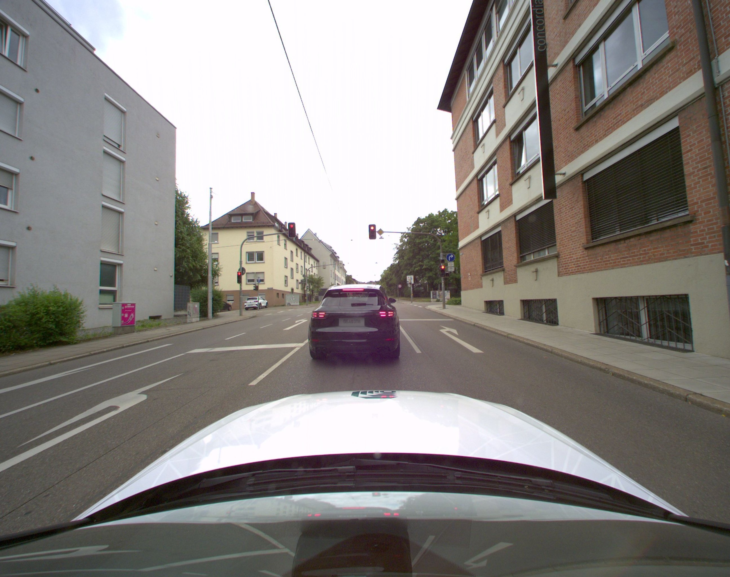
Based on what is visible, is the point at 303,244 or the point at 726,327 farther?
the point at 303,244

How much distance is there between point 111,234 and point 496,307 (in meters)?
20.3

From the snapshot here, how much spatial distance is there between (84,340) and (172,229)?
33.8 ft

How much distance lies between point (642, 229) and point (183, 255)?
23.1 meters

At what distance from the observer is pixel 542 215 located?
10429 millimetres

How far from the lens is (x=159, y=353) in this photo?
25.4 ft

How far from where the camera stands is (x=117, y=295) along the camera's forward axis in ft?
46.4

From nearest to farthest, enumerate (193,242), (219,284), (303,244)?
(193,242)
(219,284)
(303,244)

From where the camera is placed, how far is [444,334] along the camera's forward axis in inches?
358

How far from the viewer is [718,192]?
16.3 ft

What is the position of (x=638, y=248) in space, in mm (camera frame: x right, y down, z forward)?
(6482, -921, 6606)

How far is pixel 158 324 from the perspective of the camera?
1345 centimetres

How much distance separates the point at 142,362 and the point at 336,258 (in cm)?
7064

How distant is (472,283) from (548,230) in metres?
7.62

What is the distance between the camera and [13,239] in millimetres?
9952

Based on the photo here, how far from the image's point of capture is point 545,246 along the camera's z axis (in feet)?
33.7

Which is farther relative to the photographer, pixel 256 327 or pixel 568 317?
pixel 256 327

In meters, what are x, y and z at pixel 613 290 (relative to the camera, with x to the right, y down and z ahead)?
(6.49, 0.11, 7.29)

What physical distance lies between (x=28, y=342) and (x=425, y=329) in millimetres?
12432

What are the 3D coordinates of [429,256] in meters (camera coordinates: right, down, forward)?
(9.14, -4.59, 42.34)

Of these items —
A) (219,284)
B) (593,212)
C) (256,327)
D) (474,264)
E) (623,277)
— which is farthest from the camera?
(219,284)

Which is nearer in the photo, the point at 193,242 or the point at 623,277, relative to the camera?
the point at 623,277

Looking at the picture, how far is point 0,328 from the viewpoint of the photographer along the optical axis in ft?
25.2
